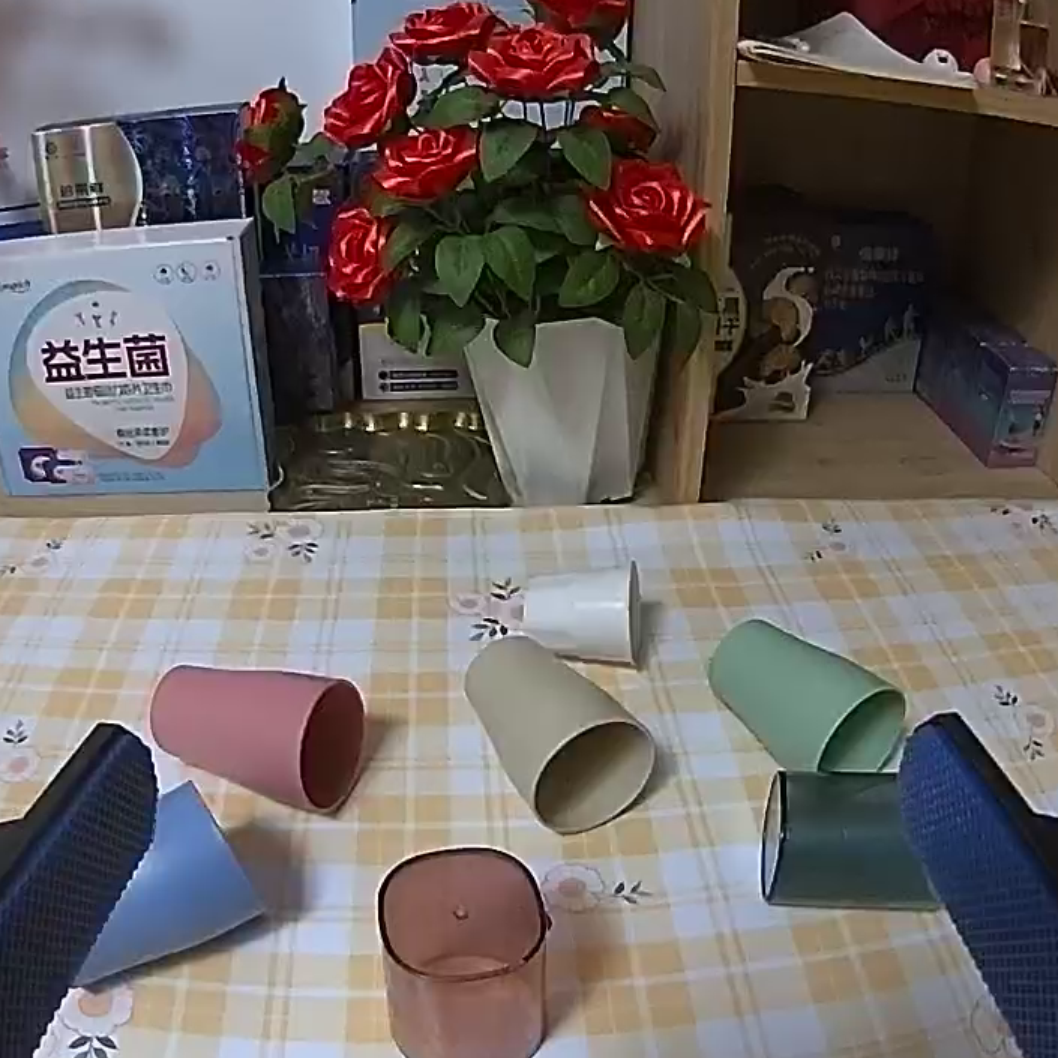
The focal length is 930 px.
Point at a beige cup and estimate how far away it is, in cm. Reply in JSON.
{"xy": [562, 736], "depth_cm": 42.7}
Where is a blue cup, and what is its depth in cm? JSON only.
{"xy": [182, 883], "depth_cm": 35.0}
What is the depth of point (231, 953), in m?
0.375
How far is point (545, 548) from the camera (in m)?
0.695
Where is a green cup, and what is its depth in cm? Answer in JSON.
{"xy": [806, 700], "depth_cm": 45.9}
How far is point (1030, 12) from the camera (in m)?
0.648
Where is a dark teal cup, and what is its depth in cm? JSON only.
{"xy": [838, 841], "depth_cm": 37.8}
